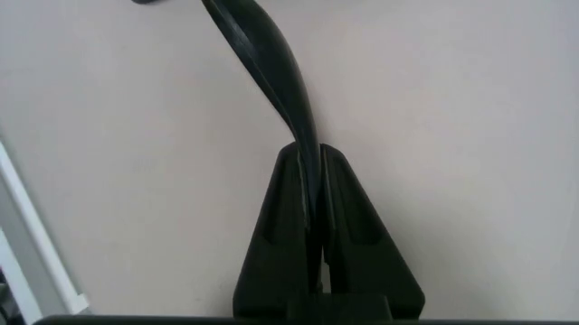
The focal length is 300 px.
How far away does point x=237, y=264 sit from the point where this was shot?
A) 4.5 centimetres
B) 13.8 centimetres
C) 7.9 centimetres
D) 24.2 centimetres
B
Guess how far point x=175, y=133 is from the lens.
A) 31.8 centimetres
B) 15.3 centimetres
B
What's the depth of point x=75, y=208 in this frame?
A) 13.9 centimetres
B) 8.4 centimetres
A
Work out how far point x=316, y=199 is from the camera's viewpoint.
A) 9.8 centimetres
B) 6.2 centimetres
A
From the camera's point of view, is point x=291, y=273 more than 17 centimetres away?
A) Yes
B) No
B
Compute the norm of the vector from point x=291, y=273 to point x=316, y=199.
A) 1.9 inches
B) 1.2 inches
B
